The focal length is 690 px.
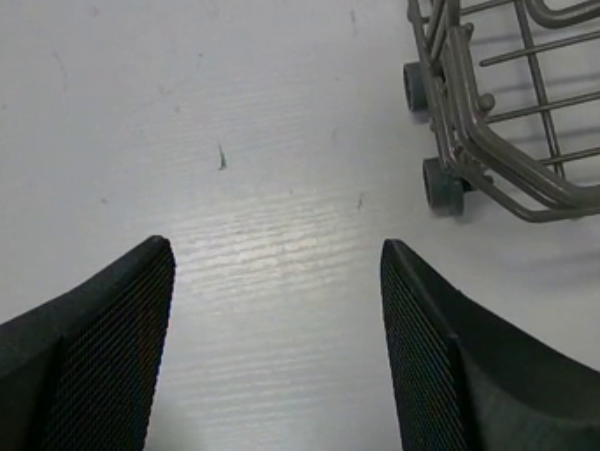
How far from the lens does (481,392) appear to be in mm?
74

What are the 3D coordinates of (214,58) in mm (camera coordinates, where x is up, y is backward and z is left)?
(96, -390, 49)

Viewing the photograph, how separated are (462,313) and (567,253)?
0.278 metres

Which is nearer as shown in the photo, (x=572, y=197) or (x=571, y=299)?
(x=572, y=197)

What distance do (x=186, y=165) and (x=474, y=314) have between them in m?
0.299

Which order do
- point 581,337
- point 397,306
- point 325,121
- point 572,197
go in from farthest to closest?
point 325,121 > point 581,337 > point 572,197 > point 397,306

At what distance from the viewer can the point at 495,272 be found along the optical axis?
35.8cm

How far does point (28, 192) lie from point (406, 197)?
0.213 meters

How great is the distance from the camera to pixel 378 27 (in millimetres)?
383

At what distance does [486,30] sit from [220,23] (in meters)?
0.152

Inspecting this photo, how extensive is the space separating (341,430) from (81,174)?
0.653ft

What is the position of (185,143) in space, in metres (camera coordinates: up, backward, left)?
(0.047, -0.385, 0.065)

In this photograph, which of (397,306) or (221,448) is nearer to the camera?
(397,306)

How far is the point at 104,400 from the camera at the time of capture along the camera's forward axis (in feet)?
0.338

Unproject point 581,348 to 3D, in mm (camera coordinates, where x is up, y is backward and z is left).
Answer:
(-61, -349, -141)

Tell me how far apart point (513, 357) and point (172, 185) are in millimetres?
315

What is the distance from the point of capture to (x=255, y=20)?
1.283ft

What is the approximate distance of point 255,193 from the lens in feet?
1.236

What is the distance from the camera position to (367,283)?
1.194 ft

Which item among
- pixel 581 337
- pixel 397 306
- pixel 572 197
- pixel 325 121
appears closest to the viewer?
pixel 397 306

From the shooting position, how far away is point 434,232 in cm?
36.4

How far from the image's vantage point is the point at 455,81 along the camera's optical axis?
0.233m

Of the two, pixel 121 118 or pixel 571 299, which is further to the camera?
pixel 121 118
